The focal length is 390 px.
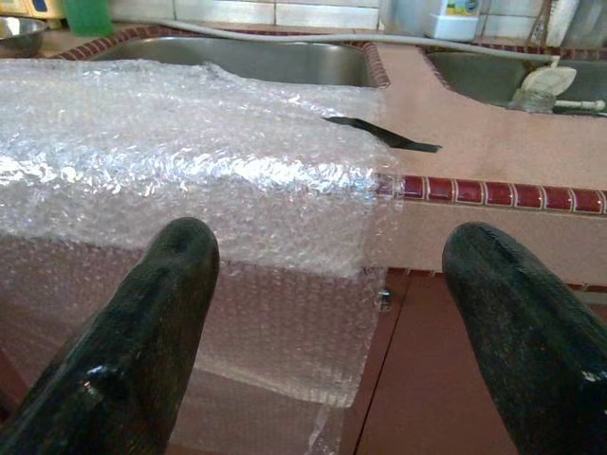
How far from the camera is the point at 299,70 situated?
2.218 feet

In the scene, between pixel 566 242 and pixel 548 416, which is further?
pixel 566 242

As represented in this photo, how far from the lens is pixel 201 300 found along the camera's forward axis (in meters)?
0.09

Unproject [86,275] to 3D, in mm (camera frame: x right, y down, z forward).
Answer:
(-181, 41, 313)

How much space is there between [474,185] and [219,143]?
17.4 cm

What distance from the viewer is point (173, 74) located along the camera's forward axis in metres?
0.35

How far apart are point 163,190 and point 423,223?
17.5 centimetres

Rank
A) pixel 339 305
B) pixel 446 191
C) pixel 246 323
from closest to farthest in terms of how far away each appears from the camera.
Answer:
pixel 446 191, pixel 339 305, pixel 246 323

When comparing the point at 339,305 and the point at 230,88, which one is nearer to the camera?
the point at 339,305

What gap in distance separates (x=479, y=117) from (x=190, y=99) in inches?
10.34

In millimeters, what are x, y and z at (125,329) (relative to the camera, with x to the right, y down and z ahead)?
(-29, 16, 60)

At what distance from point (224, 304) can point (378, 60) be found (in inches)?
16.06

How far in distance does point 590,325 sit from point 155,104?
30.8cm

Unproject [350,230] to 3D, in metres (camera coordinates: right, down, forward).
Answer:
(0.030, 0.003, 0.255)

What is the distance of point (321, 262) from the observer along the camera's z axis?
0.877ft

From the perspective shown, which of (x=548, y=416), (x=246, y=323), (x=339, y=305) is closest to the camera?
(x=548, y=416)

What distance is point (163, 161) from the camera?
9.81 inches

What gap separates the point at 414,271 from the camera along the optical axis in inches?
11.67

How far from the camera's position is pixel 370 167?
9.79 inches

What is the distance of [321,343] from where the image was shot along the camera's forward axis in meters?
0.32

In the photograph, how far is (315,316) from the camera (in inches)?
11.87

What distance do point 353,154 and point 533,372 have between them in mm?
205

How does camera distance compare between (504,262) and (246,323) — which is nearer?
(504,262)
